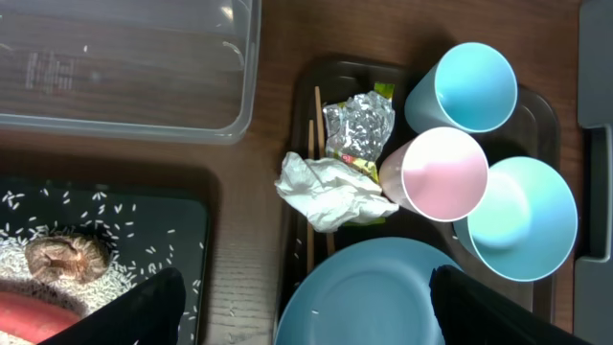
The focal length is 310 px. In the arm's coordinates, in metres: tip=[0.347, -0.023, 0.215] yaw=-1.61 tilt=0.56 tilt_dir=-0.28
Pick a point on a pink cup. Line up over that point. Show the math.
Pink cup: at (441, 174)
Going straight down, the gripper lands at: (275, 225)
Gap right in the picture ≈ 0.153 m
Gap up in the picture ≈ 0.052 m
Picture right, in the arm's axes = (cos(yaw), sin(yaw)) = (cos(-1.61), sin(-1.61)) = (-0.039, -0.999)
Picture up, in the arm's axes = (-sin(yaw), cos(yaw)) = (0.999, -0.039)
Move = gap right × picture right + gap up × picture up = 0.153 × (-0.039, -0.999) + 0.052 × (0.999, -0.039) = (0.046, -0.155) m
Goal = tip + move = (0.347, -0.023) + (0.046, -0.155) = (0.393, -0.178) m
Distance to move = √(0.046² + (-0.155)²) = 0.162 m
Already lined up (within 0.02 m)? 0.162 ≥ 0.02, so no
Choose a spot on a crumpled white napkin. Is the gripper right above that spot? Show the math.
Crumpled white napkin: at (329, 192)
Going straight down, the gripper lands at: (275, 225)
Gap right in the picture ≈ 0.048 m
Gap up in the picture ≈ 0.034 m
Picture right, in the arm's axes = (cos(yaw), sin(yaw)) = (cos(-1.61), sin(-1.61)) = (-0.039, -0.999)
Picture up, in the arm's axes = (-sin(yaw), cos(yaw)) = (0.999, -0.039)
Move = gap right × picture right + gap up × picture up = 0.048 × (-0.039, -0.999) + 0.034 × (0.999, -0.039) = (0.032, -0.049) m
Goal = tip + move = (0.347, -0.023) + (0.032, -0.049) = (0.379, -0.072) m
Distance to move = √(0.032² + (-0.049)²) = 0.059 m
Lined up (within 0.02 m)? 0.059 ≥ 0.02, so no
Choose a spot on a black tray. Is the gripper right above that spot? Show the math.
Black tray: at (187, 220)
Going straight down, the gripper lands at: (275, 225)
Gap right in the picture ≈ -0.085 m
Gap up in the picture ≈ 0.005 m
Picture right, in the arm's axes = (cos(yaw), sin(yaw)) = (cos(-1.61), sin(-1.61)) = (-0.039, -0.999)
Picture up, in the arm's axes = (-sin(yaw), cos(yaw)) = (0.999, -0.039)
Move = gap right × picture right + gap up × picture up = -0.085 × (-0.039, -0.999) + 0.005 × (0.999, -0.039) = (0.008, 0.085) m
Goal = tip + move = (0.347, -0.023) + (0.008, 0.085) = (0.355, 0.062) m
Distance to move = √(0.008² + 0.085²) = 0.085 m
Lined up (within 0.02 m)? 0.085 ≥ 0.02, so no
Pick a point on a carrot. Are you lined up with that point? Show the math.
Carrot: at (28, 316)
Going straight down, the gripper lands at: (275, 225)
Gap right in the picture ≈ -0.203 m
Gap up in the picture ≈ -0.073 m
Picture right, in the arm's axes = (cos(yaw), sin(yaw)) = (cos(-1.61), sin(-1.61)) = (-0.039, -0.999)
Picture up, in the arm's axes = (-sin(yaw), cos(yaw)) = (0.999, -0.039)
Move = gap right × picture right + gap up × picture up = -0.203 × (-0.039, -0.999) + (-0.073) × (0.999, -0.039) = (-0.065, 0.206) m
Goal = tip + move = (0.347, -0.023) + (-0.065, 0.206) = (0.282, 0.183) m
Distance to move = √((-0.065)² + 0.206²) = 0.216 m
Lined up (within 0.02 m)? 0.216 ≥ 0.02, so no
